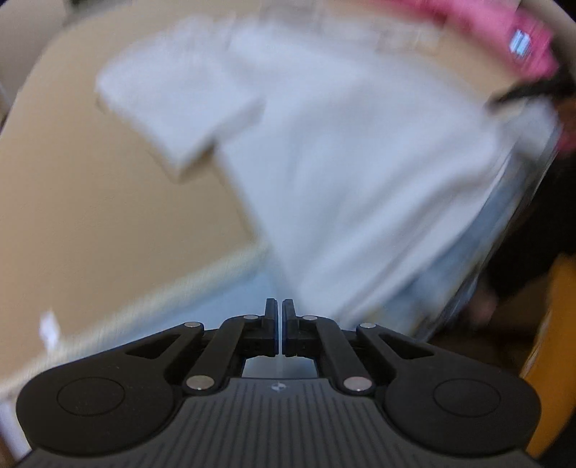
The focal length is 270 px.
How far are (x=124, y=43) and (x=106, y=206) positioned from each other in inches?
17.12

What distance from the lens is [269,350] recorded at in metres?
0.096

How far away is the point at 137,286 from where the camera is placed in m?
0.163

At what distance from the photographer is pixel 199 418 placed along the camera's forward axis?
0.159ft

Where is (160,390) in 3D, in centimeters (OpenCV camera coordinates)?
(-2.8, 3.7, 5.5)

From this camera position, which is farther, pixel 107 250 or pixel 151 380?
pixel 107 250

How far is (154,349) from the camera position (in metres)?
0.080

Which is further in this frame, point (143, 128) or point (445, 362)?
point (143, 128)

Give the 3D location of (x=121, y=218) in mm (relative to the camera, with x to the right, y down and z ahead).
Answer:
(-115, -16, 180)

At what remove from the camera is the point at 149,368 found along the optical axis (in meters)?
0.063

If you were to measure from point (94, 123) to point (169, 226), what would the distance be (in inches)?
7.15

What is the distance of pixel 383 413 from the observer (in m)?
0.049

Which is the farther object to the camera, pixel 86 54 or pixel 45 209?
pixel 86 54

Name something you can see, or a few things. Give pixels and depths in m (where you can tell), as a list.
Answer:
- white short-sleeved shirt [353,151]
- tan mattress [90,201]: 0.181 m

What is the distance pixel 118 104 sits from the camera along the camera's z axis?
0.249m

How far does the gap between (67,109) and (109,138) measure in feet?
0.493

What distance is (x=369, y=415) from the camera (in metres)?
0.049

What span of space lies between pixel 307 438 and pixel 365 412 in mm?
15
